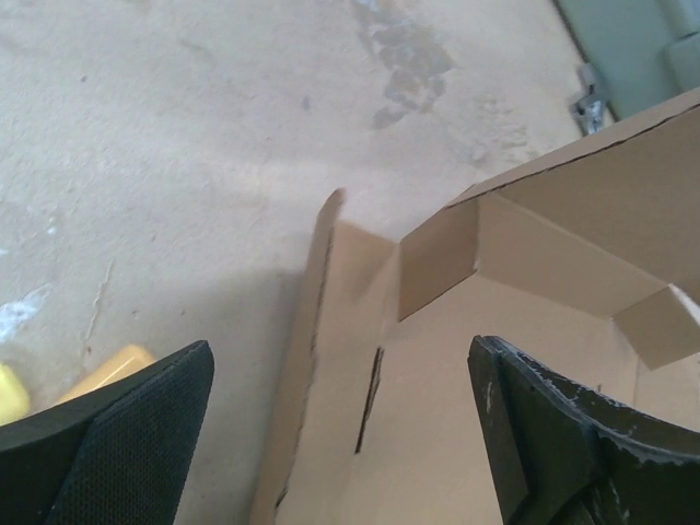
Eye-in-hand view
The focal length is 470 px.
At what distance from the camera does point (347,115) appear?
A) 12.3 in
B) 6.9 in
A) 12.3 in
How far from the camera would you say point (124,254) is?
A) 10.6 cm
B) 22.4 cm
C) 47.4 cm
B) 22.4 cm
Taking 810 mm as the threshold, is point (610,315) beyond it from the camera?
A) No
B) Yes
A) No
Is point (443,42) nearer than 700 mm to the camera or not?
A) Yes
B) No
A) Yes
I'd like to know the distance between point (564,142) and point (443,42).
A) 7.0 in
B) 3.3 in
A) 7.0 in
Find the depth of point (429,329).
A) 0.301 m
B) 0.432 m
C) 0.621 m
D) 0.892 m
A) 0.301 m
